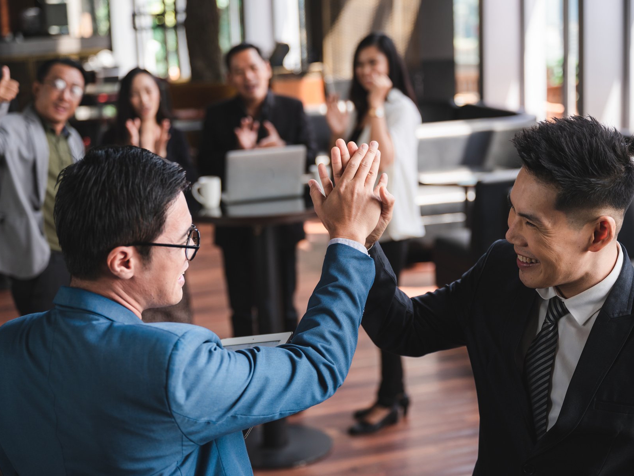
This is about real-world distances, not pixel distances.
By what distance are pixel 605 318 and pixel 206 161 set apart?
7.43ft

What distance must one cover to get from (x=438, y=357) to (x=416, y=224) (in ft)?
3.84

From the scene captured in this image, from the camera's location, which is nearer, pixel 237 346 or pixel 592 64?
pixel 237 346

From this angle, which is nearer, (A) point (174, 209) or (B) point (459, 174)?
(A) point (174, 209)

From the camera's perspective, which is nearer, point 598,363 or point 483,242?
point 598,363

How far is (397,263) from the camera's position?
304cm

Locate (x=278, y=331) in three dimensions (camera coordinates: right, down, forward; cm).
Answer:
(-15, 37, 296)

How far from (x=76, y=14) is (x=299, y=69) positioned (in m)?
9.00

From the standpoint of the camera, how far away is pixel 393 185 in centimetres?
295

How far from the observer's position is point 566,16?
6546mm

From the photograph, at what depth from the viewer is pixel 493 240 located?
3897mm

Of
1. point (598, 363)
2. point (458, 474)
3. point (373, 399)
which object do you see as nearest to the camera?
point (598, 363)

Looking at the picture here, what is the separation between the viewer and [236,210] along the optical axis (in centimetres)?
279

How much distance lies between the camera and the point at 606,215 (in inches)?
52.5

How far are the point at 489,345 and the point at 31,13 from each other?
9.92 meters

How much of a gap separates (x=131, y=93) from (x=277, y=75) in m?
7.08

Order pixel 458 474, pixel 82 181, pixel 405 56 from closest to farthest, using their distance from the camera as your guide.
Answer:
pixel 82 181
pixel 458 474
pixel 405 56

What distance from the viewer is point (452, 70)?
894cm

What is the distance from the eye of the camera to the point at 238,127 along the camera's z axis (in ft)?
10.8

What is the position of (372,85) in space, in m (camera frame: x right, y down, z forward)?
(0.23, -0.62, 3.02)

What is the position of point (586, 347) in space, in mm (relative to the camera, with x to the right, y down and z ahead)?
(480, 195, 1323)

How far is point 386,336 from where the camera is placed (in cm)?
154

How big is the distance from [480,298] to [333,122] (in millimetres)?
1753
